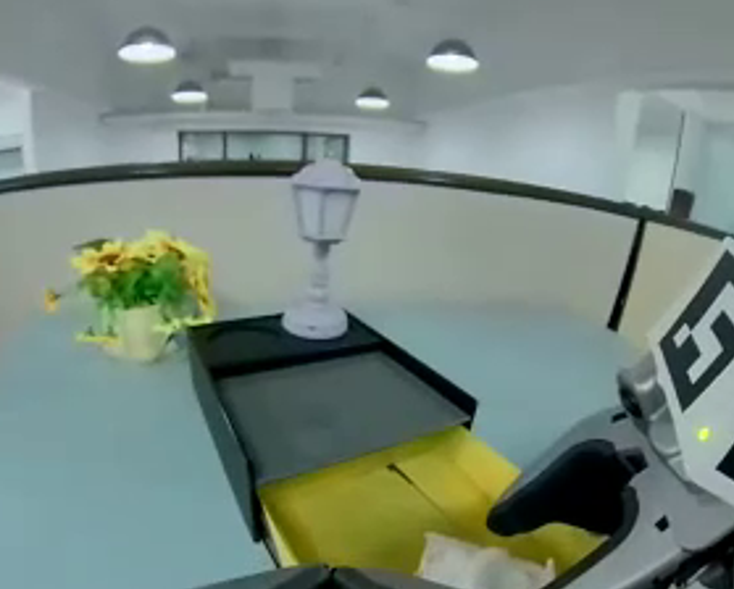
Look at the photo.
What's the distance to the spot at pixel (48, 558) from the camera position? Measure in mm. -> Approx. 190 mm.
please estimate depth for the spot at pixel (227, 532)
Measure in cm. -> Approx. 24.9 cm.
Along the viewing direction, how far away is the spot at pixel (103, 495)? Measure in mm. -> Approx. 258 mm.
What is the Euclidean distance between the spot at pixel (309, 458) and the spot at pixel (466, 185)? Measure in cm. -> Approx. 69.6 cm.
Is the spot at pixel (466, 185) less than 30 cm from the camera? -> No.
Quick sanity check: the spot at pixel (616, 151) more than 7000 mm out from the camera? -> No.
